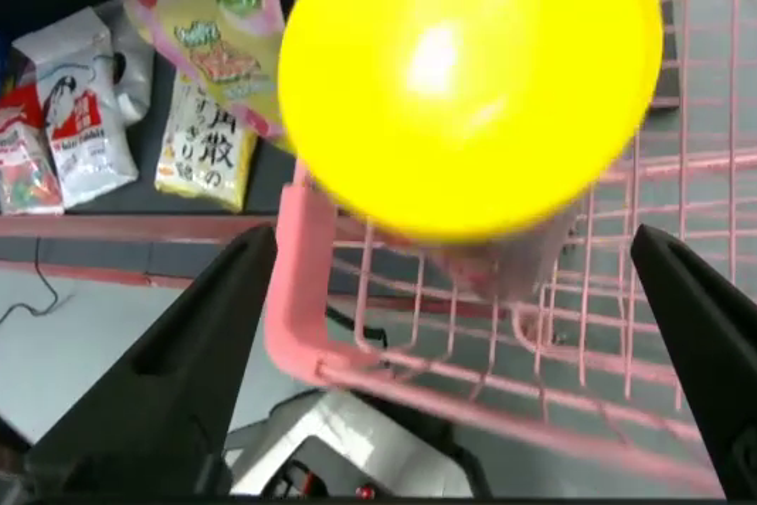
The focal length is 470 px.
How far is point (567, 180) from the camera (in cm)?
8.7
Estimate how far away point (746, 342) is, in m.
0.087
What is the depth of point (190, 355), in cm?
8.2
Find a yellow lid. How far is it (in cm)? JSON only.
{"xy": [464, 104], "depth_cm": 8.6}
